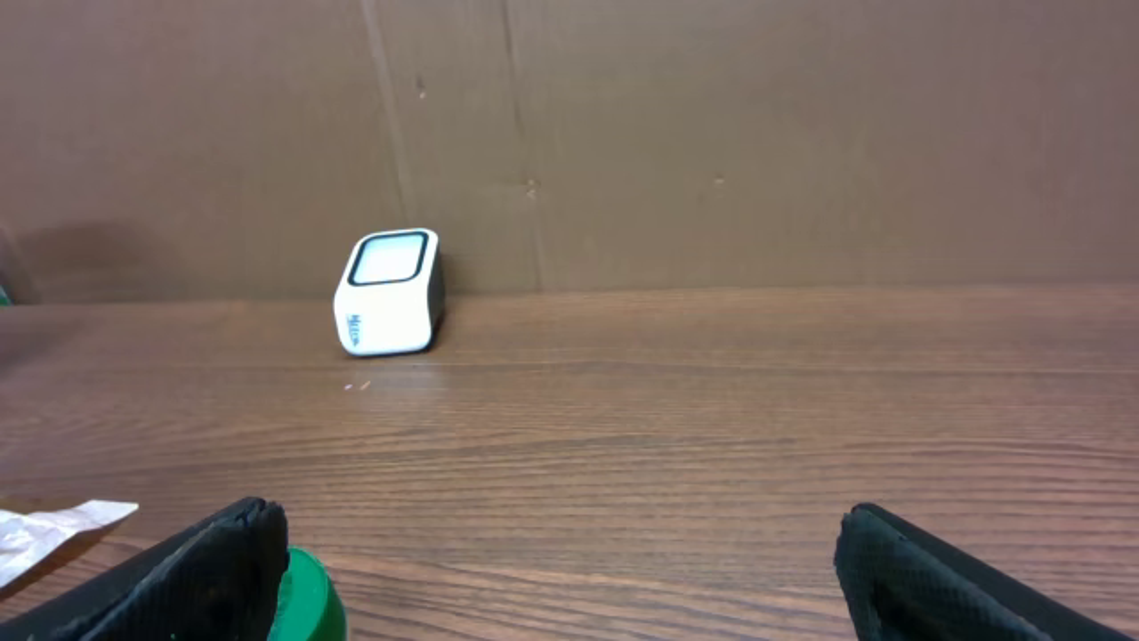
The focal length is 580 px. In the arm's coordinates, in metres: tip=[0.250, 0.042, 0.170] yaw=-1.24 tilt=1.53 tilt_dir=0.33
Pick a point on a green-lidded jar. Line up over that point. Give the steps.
Green-lidded jar: at (303, 579)
Where the gripper would land: below the picture
Gap right in the picture: about -0.109 m
Gap up in the picture: about 0.079 m
Picture right, in the arm's axes = (cos(yaw), sin(yaw)) = (cos(-1.24), sin(-1.24)) = (0.325, -0.946)
Picture up, in the arm's axes = (-sin(yaw), cos(yaw)) = (0.946, 0.325)
Move = gap right * picture right + gap up * picture up = -0.109 * (0.325, -0.946) + 0.079 * (0.946, 0.325) = (0.039, 0.129) m
Target = tip + move = (0.250, 0.042) + (0.039, 0.129) = (0.289, 0.171) m
Length of the move = sqrt(0.039^2 + 0.129^2) = 0.135 m
Already lined up (within 0.02 m)? 0.135 >= 0.02, so no
